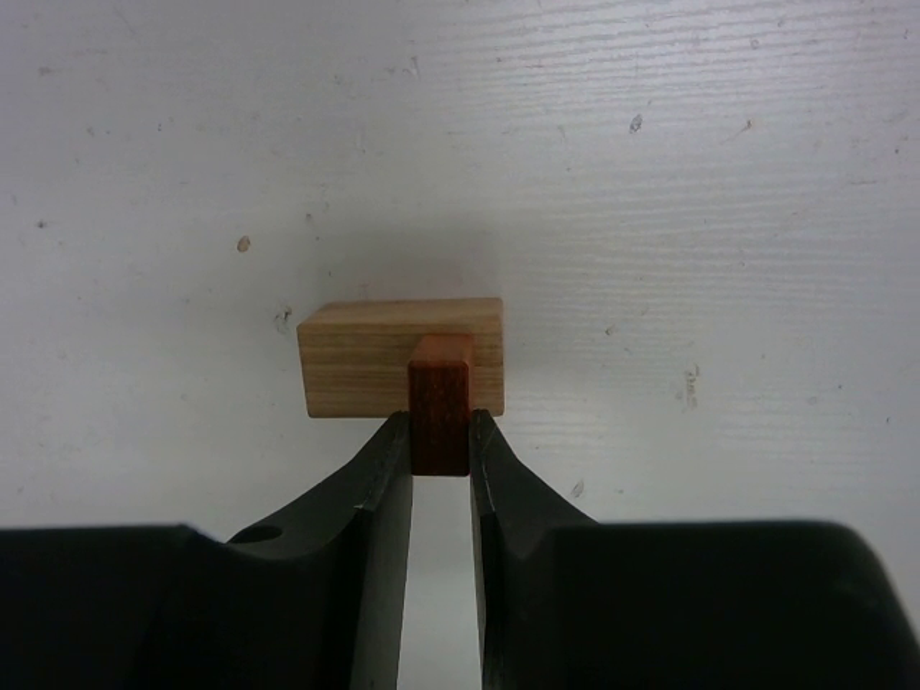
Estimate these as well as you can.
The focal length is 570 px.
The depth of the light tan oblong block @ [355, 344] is 164mm.
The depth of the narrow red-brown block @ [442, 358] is 136mm.
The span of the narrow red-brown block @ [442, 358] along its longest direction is 37mm.
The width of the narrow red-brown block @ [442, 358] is 15mm.
